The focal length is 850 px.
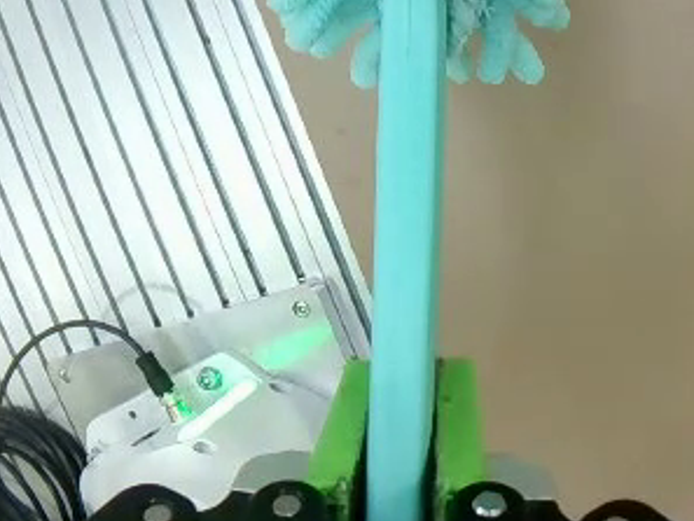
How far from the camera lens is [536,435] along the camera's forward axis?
0.357 metres

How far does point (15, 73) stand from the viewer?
0.559m

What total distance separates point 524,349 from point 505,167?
77mm

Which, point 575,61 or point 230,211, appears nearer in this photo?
point 575,61

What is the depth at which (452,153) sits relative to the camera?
0.330m

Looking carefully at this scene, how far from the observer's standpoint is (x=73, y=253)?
0.587 meters

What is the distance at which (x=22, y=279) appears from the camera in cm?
61.2

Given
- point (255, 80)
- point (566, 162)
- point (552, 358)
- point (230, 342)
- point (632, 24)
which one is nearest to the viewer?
point (632, 24)

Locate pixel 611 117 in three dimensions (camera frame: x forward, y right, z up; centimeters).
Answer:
(30.5, 10.0, 5.2)

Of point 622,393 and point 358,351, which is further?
point 358,351

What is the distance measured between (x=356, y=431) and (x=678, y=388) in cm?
24.6

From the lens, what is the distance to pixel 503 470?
114 mm

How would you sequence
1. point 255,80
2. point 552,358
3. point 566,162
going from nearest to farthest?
point 566,162
point 552,358
point 255,80

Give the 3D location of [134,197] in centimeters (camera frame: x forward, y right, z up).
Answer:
(55.4, -14.3, 4.1)

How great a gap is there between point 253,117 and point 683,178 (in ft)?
0.930

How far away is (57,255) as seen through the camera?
0.593m

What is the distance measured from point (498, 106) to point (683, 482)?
18.2 cm

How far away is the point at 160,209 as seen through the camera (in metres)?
0.550

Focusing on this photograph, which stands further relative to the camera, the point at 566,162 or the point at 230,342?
the point at 230,342

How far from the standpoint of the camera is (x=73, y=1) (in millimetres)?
525

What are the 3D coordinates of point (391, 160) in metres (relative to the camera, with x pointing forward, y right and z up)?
(0.121, 0.006, 0.014)

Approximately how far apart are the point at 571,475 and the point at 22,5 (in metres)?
0.462

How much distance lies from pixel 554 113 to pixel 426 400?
21.6cm
